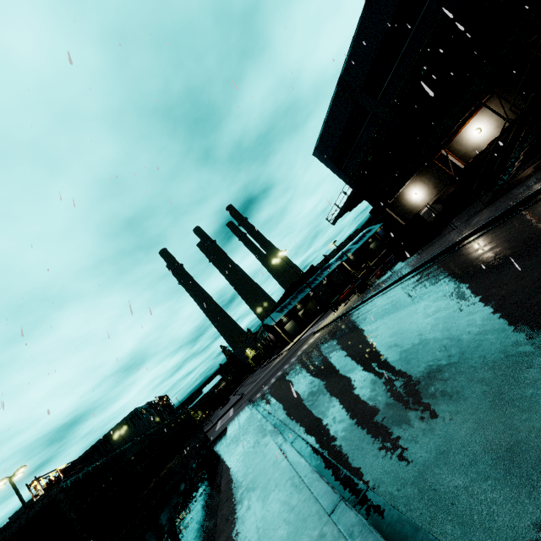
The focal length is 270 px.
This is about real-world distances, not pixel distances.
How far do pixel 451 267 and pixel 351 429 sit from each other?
7.99 m

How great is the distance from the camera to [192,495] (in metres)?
15.5

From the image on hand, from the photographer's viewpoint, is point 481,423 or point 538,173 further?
point 538,173

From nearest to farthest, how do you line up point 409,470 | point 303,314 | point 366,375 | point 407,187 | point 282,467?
point 409,470 → point 282,467 → point 366,375 → point 407,187 → point 303,314

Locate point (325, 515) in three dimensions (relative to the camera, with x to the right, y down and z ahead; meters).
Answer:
(0.86, 3.88, 4.29)

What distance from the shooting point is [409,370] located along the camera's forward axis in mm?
6629

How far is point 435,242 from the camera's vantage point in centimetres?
1817

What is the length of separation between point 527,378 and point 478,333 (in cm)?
200

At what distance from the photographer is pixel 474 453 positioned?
345 centimetres

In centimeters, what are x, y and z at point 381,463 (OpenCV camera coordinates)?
(192, 334, 468)

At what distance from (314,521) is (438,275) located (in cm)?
1042

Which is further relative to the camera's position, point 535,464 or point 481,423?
point 481,423

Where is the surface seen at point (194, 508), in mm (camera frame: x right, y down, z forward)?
(-3590, 11292, 12836)

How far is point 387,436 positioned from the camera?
17.0 feet

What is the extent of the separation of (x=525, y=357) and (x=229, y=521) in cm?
774

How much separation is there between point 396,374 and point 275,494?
4.05 meters

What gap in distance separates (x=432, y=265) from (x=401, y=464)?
12021mm

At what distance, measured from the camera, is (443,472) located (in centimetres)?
358

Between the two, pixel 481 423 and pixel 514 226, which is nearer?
pixel 481 423

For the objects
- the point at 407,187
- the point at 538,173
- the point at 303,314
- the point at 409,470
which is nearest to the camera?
the point at 409,470

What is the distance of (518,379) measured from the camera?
3.85 meters

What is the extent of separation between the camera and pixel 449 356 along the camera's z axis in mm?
5750

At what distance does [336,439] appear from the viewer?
6715mm
